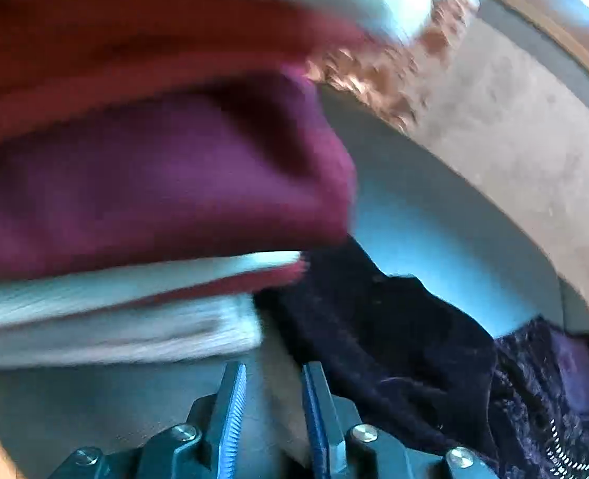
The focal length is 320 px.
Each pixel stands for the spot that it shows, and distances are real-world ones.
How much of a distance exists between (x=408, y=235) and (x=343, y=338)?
0.141 m

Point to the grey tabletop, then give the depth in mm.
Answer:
(448, 233), 291 mm

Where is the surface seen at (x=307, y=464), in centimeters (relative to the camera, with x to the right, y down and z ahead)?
(0.7, 10.4, 12.3)

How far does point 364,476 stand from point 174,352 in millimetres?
106

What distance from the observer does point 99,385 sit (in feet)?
0.381

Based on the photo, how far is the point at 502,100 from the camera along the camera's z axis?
0.490 m

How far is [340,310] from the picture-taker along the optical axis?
17.3cm

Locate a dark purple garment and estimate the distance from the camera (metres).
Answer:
[412,354], 0.161 metres

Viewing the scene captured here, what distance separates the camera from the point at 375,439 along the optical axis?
6.6cm

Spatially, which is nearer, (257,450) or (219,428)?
(219,428)

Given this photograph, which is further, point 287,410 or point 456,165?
point 456,165

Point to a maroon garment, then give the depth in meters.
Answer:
(133, 191), 0.084 meters

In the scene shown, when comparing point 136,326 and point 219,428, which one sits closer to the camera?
point 219,428

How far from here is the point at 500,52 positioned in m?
0.440

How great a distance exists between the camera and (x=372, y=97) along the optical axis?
0.495 meters

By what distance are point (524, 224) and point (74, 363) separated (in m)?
0.747

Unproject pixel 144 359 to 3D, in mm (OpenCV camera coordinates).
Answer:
(-70, 55, 130)

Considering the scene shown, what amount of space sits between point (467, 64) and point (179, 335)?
65.8 cm

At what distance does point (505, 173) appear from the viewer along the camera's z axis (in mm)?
549

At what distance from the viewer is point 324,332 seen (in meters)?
0.157
